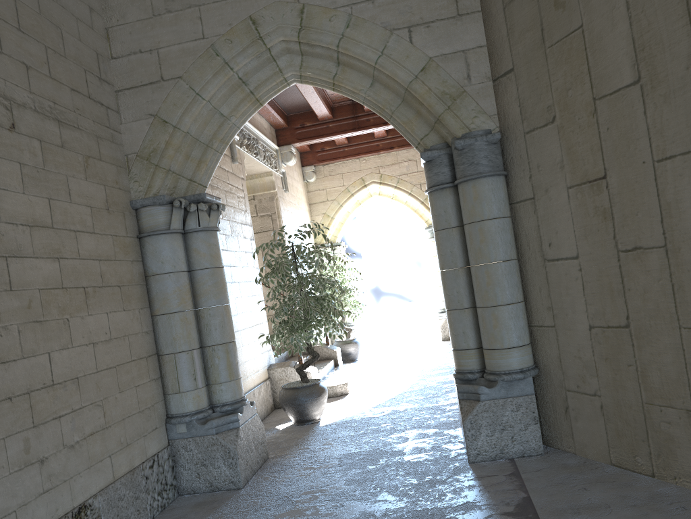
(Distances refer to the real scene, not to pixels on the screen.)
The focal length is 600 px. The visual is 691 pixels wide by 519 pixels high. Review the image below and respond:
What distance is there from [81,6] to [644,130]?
2.92 m

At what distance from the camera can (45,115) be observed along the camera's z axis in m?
2.78

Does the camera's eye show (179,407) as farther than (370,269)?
No

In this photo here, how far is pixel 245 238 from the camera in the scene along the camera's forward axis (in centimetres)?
564

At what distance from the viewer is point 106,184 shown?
10.6ft

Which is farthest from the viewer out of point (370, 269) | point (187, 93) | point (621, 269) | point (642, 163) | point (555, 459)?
point (370, 269)

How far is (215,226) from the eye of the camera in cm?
367

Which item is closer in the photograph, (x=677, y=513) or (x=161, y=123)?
(x=677, y=513)

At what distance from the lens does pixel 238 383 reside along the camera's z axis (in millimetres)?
3672

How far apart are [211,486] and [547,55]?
2.91 m

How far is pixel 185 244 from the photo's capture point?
11.8ft

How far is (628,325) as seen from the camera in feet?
8.75

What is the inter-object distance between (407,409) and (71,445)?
109 inches

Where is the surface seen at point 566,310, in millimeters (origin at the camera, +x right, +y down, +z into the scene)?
(1118, 117, 3025)

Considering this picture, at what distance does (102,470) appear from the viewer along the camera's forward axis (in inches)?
110

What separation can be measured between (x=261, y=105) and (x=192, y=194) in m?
0.68

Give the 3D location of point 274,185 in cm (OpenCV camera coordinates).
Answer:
(-86, -122, 719)

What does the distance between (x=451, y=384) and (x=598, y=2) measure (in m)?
3.64

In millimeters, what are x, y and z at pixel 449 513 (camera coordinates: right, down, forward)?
(457, 991, 2620)

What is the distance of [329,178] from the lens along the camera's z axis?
30.2 ft

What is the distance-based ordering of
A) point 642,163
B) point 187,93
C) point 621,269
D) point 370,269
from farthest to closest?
1. point 370,269
2. point 187,93
3. point 621,269
4. point 642,163

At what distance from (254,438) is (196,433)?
17.4 inches

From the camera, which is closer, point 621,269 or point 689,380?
point 689,380
